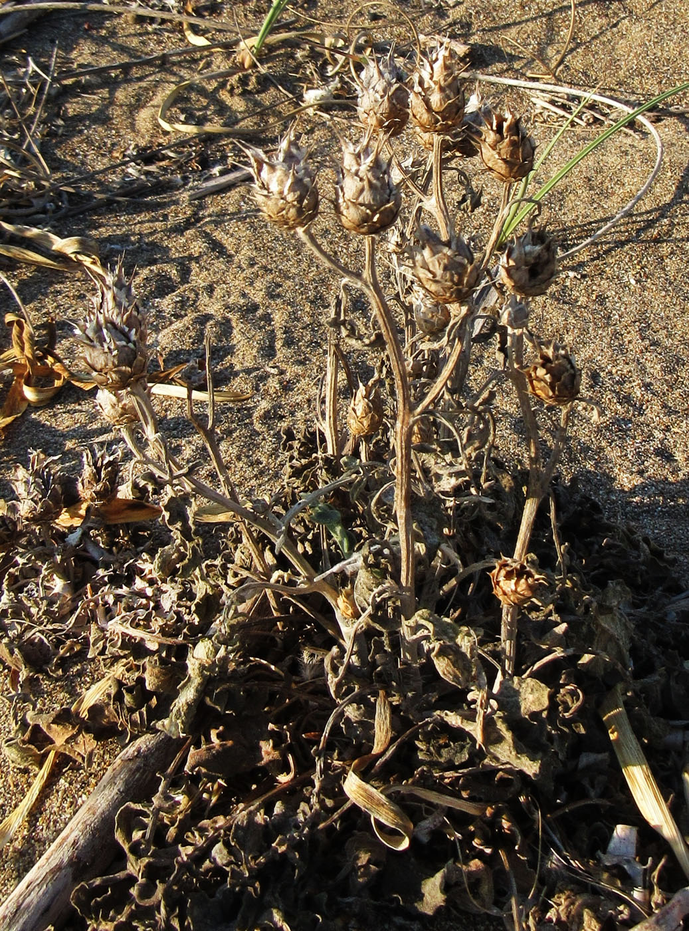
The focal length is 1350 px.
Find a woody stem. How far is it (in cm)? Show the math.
Location: (400, 413)
Opposite edges: (367, 239), (412, 659)
Apparent size = sqrt((412 - 367)**2 + (659 - 239)**2) = 422 px
Physical size ~ 10.0 cm
Distance from the camera = focal length * physical size / apparent size = 1350 * 10.0 / 422 = 32.0 cm
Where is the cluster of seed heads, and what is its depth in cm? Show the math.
Location: (419, 245)
Opposite edges: (373, 58), (540, 584)
Apparent size = sqrt((540 - 373)**2 + (584 - 58)**2) = 552 px
Physical size ~ 13.5 cm
Distance from the camera = focal length * physical size / apparent size = 1350 * 13.5 / 552 = 33.0 cm
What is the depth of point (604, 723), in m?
0.399
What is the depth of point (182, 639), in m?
0.424
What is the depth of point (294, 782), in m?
0.396
